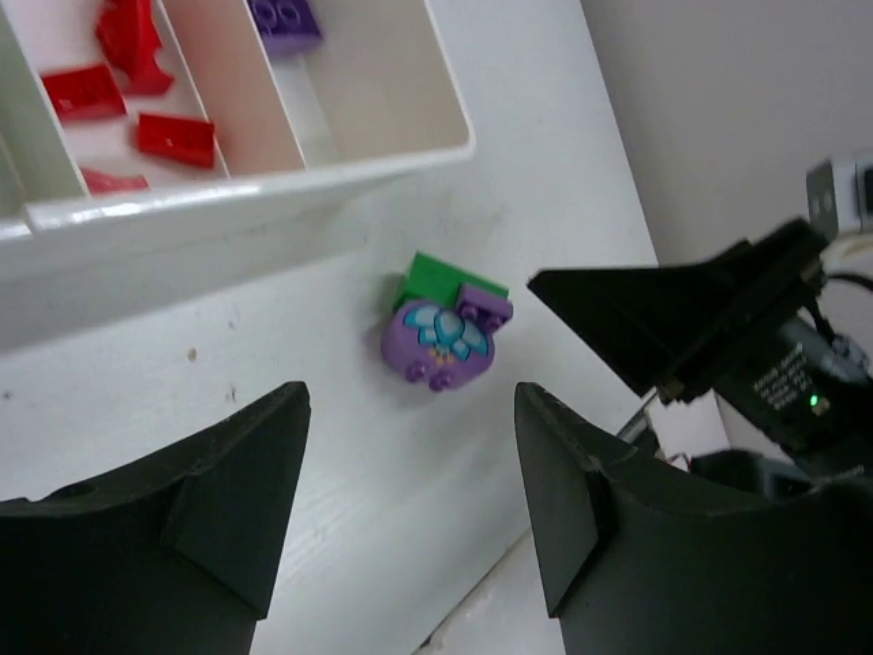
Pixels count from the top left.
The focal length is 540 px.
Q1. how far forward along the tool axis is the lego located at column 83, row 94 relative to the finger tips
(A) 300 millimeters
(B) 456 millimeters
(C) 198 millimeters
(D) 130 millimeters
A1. (D) 130 millimeters

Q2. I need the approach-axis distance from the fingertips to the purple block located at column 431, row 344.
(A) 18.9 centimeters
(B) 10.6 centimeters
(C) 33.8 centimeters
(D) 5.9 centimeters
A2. (B) 10.6 centimeters

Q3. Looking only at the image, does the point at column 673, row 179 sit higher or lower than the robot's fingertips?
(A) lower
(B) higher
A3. (B) higher

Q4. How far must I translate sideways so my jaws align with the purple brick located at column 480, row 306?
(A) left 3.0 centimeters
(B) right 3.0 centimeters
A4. (B) right 3.0 centimeters

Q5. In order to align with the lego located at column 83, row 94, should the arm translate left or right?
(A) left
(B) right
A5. (A) left

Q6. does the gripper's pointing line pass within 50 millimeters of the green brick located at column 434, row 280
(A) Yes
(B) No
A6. (B) No

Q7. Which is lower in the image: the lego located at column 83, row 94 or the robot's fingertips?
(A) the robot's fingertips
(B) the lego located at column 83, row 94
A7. (A) the robot's fingertips

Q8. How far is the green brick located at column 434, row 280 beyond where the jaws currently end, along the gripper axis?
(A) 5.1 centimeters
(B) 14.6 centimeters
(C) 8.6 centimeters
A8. (B) 14.6 centimeters

